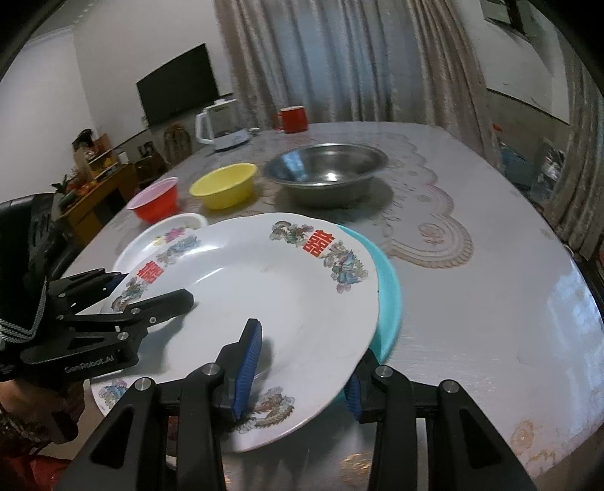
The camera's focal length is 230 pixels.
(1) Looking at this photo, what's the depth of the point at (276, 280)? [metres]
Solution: 0.171
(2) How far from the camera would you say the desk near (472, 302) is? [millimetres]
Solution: 159
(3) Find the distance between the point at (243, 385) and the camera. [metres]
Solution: 0.078
